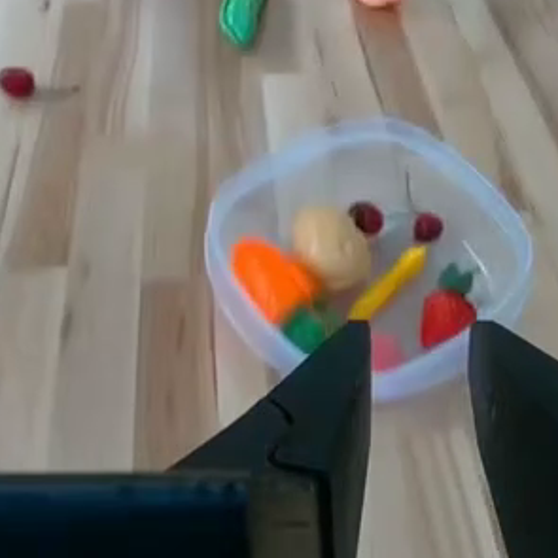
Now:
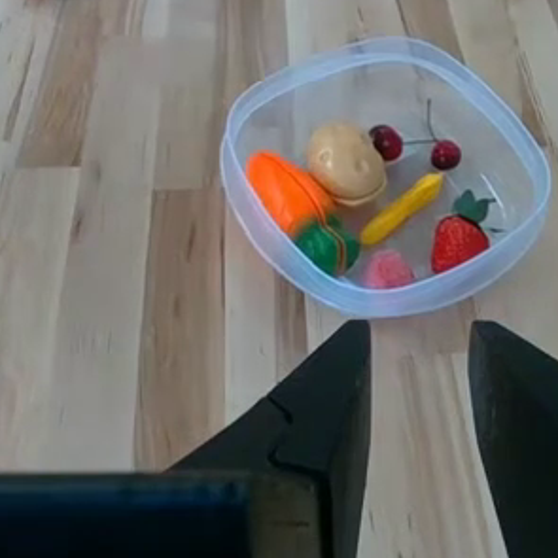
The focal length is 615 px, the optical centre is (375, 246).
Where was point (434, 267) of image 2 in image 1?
[423, 345]
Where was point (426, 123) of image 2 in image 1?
[406, 196]
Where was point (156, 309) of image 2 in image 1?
[148, 406]
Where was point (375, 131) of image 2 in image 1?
[356, 208]
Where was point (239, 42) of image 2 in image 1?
[219, 129]
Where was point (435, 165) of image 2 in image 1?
[418, 237]
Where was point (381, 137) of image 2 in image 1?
[362, 213]
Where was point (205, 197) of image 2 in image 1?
[192, 290]
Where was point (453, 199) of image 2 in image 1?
[437, 273]
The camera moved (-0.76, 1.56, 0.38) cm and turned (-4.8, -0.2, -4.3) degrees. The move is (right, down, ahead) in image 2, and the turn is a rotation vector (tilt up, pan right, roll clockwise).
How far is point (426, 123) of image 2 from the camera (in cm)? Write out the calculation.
In image 1: (406, 196)
Lens distortion: small
Corrected for the turn = (406, 196) rotated by (4.8, 0.2, 4.3) degrees = (414, 146)
Disparity in y = 146 - 123 = 23 px
Pixels from centre = 146 - 246 = -100 px
Depth = (focal length * move down - pixels from centre * move ahead) / disparity = (615 * 1.56 - (-100) * 0.38) / 23 = (959.4 - (-38)) / 23 = 997.4 / 23 = 43.4 cm
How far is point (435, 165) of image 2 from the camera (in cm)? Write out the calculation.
In image 1: (418, 237)
Lens distortion: small
Corrected for the turn = (418, 237) rotated by (4.8, 0.2, 4.3) degrees = (423, 189)
Disparity in y = 189 - 165 = 24 px
Pixels from centre = 189 - 246 = -57 px
Depth = (focal length * move down - pixels from centre * move ahead) / disparity = (615 * 1.56 - (-57) * 0.38) / 24 = (959.4 - (-21.66)) / 24 = 981.06 / 24 = 40.9 cm
